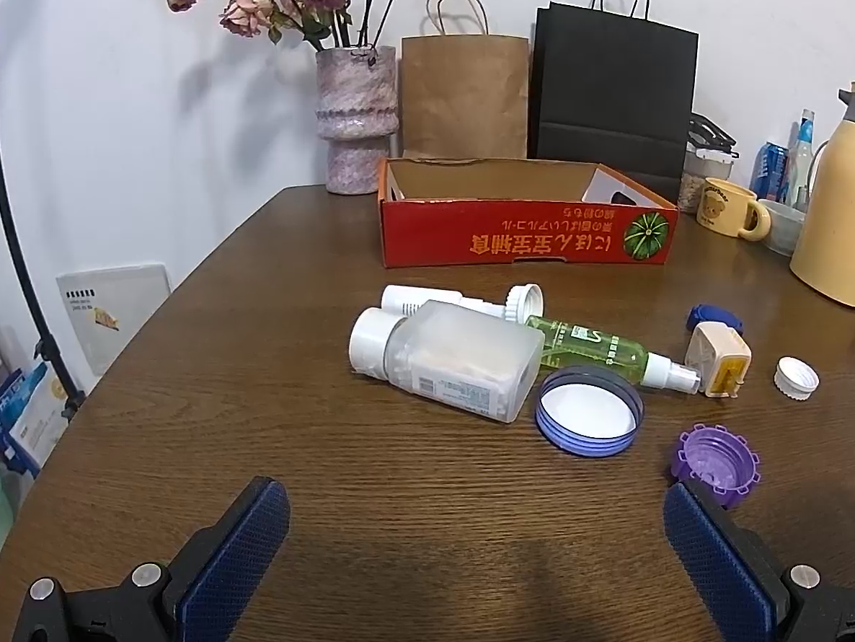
Operator: In pixel coordinates, is x of the purple cap at (716,457) minus x of the blue-rimmed lid at (587,411) negative or positive?
Robot: positive
Operator: Splitting the image down the middle, would the left piece hold less or more of the green spray bottle at (568,343) than the right piece?
Robot: less
Operator: Trimming one side off the image so that the blue-rimmed lid at (587,411) is cut out, which side goes, the right or left?
Robot: right
Operator: If we want the white cap at (375,324) and the purple cap at (716,457) less likely to touch, which way should the purple cap at (716,457) be nudged sideways in the picture, right or left?
Robot: right
Operator: Pushing it away from the image centre, which direction does the green spray bottle at (568,343) go: left or right?
Robot: right
